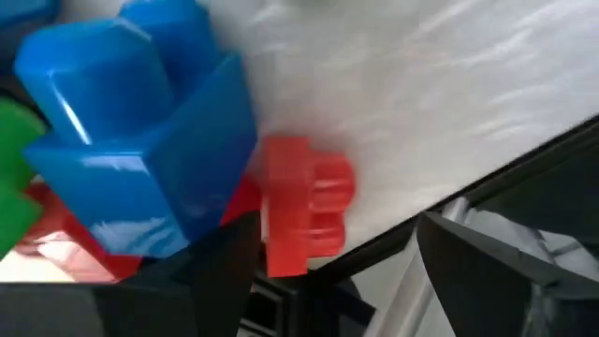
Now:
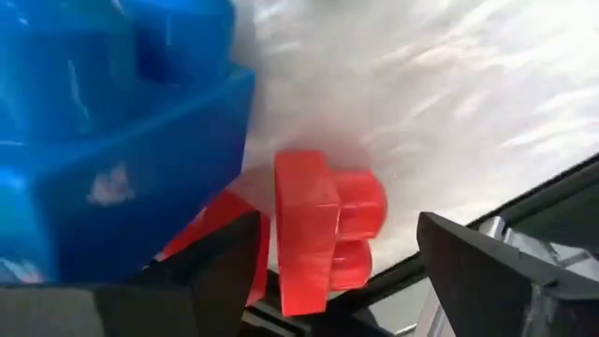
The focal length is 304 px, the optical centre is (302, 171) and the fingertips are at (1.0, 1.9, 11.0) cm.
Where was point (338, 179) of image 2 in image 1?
[317, 161]
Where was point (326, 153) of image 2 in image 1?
[309, 138]
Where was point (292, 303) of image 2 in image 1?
[276, 265]
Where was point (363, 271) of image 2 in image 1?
[338, 241]
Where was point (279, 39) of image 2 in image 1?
[266, 40]
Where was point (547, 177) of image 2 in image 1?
[502, 162]
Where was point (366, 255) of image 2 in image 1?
[339, 226]
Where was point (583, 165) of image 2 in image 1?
[534, 152]
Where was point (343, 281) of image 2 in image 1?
[319, 249]
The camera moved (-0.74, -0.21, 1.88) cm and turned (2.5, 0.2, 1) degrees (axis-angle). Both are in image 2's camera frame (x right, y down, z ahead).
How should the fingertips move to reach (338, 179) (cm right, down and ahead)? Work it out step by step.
Match in image 1: (317, 161)
Lens distortion: small
Without the rotation = (317, 161) rotated by (-2.5, -0.2, -1) degrees = (316, 174)
Disparity in x = 316 - 338 = -22 px
Pixels from centre = 316 - 302 = 14 px
Depth = (focal length * move right - pixels from centre * move ahead) / disparity = (304 * (-0.74) - 14 * 1.88) / (-22) = (-224.96 - 26.32) / (-22) = -251.28 / (-22) = 11.4 cm
Right of the camera = (x - centre x) * depth / focal length = (338 - 302) * 11.4 / 304 = 1.4 cm
Down from the camera = (y - centre y) * depth / focal length = (179 - 171) * 11.4 / 304 = 0.3 cm
Offset = (right, down, depth) - fingertips = (1.4, 0.3, 11.4) - (1.0, 1.9, 11.0) = (0.4, -1.6, 0.4) cm
If I closed now, would that point be between the fingertips? maybe
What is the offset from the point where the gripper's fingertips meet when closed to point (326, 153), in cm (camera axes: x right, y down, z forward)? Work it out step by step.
Match in image 1: (309, 138)
Lens distortion: small
Without the rotation = (309, 138) rotated by (-2.5, -0.2, -1) degrees = (307, 151)
Disparity in x = 307 - 326 = -19 px
Pixels from centre = 307 - 302 = 5 px
Depth = (focal length * move right - pixels from centre * move ahead) / disparity = (304 * (-0.74) - 5 * 1.88) / (-19) = (-224.96 - 9.4) / (-19) = -234.36 / (-19) = 12.3 cm
Right of the camera = (x - centre x) * depth / focal length = (326 - 302) * 12.3 / 304 = 1.0 cm
Down from the camera = (y - centre y) * depth / focal length = (153 - 171) * 12.3 / 304 = -0.7 cm
Offset = (right, down, depth) - fingertips = (1.0, -0.7, 12.3) - (1.0, 1.9, 11.0) = (0.0, -2.6, 1.3) cm
If I closed now, would that point be between the fingertips? no
